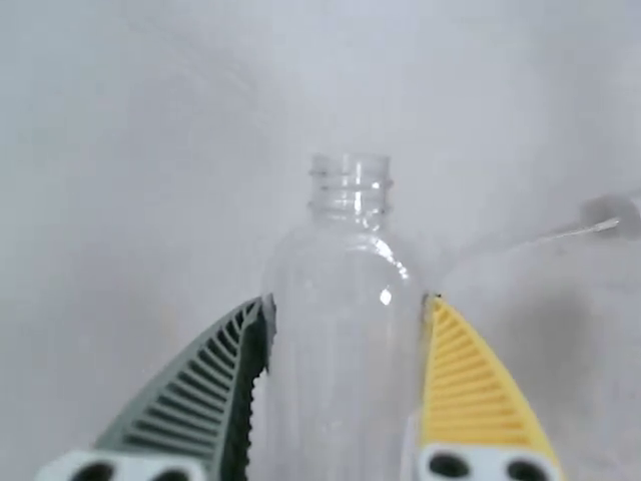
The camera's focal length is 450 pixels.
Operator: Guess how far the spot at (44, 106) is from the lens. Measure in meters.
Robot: 0.295 meters
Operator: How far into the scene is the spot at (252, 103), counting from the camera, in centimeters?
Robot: 28.6 centimeters
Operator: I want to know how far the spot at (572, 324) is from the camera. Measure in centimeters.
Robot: 25.2 centimeters
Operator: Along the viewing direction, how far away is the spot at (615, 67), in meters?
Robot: 0.275 meters
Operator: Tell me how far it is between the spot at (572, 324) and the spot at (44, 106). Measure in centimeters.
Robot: 34.9 centimeters
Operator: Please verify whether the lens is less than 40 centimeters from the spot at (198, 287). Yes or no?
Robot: yes
